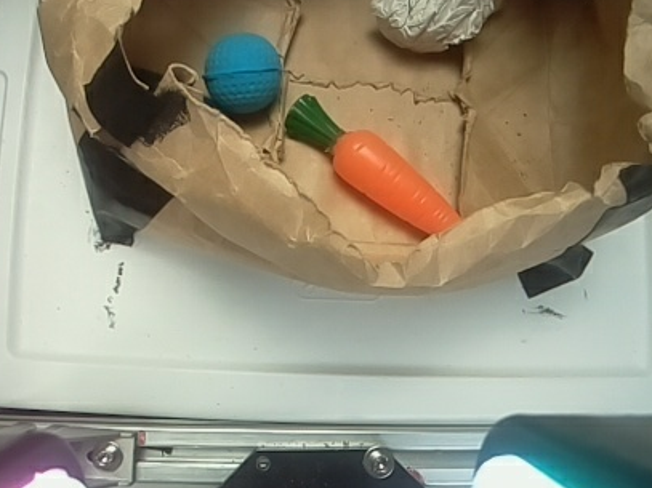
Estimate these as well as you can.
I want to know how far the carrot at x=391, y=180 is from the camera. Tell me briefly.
Somewhere near 0.277 m.

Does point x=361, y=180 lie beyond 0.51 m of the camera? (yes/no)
No.

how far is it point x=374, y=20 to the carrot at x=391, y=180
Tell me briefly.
Around 0.104 m, point to point.

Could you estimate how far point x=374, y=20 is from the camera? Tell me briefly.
Approximately 0.314 m.

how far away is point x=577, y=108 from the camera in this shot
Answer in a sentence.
It's roughly 0.306 m from the lens.

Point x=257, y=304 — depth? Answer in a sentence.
It's roughly 0.279 m from the lens.

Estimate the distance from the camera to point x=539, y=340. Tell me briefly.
Depth: 0.291 m.

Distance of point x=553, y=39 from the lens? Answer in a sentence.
It's roughly 0.314 m from the lens.

